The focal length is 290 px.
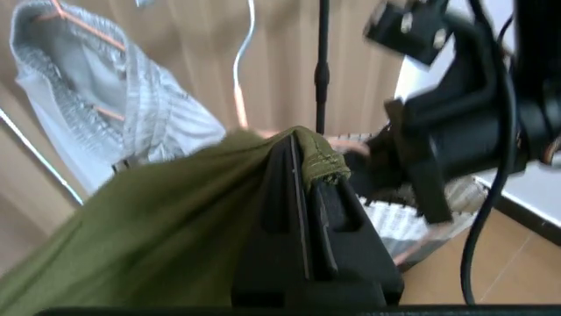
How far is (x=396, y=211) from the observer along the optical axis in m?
0.788

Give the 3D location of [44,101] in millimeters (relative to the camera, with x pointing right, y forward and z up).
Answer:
(-311, 377, 75)

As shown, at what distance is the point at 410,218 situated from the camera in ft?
2.541

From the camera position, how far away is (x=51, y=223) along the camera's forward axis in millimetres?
767

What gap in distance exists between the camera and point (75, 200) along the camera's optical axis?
0.763m

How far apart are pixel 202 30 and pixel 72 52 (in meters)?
0.252

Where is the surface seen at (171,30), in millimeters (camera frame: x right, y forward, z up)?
(-199, 536, 241)

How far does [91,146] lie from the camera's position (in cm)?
41.9

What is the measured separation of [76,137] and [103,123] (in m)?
0.040

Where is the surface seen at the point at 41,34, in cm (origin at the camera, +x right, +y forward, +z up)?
(-29.6, 35.6, 15.5)

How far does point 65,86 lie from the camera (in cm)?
38.7

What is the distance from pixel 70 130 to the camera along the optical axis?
1.289 ft

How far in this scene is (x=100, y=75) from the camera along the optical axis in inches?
15.63

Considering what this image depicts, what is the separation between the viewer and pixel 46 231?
77.4 cm
